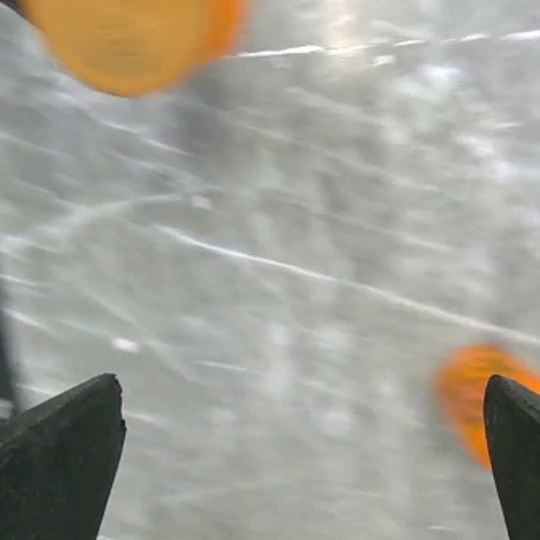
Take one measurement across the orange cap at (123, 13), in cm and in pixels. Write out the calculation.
Real span: about 4.7 cm
Opposite edges: (26, 13), (243, 13)
Apparent span = 243 - 26 = 217 px
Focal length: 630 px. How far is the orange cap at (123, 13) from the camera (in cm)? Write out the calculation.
Distance = focal length * real span / apparent span = 630 * 4.7 / 217 = 13.6 cm
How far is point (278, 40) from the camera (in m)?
0.38
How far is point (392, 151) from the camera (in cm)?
39.9
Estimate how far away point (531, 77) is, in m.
0.39
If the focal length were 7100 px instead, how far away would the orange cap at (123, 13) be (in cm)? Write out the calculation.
Distance = focal length * real span / apparent span = 7100 * 4.7 / 217 = 153.8 cm
